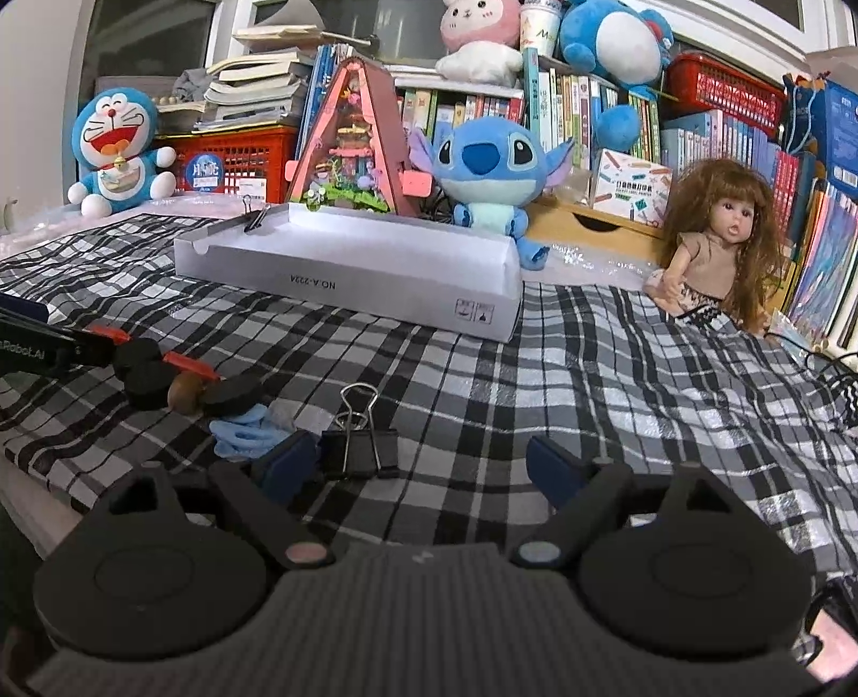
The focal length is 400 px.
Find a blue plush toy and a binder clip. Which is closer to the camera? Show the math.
Blue plush toy: at (489, 165), depth ≈ 43.7 cm
Binder clip: at (355, 451), depth ≈ 17.0 cm
Depths: 17.0 < 43.7
Answer: binder clip
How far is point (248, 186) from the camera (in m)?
0.615
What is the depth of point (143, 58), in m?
0.529
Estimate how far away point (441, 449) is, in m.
0.182
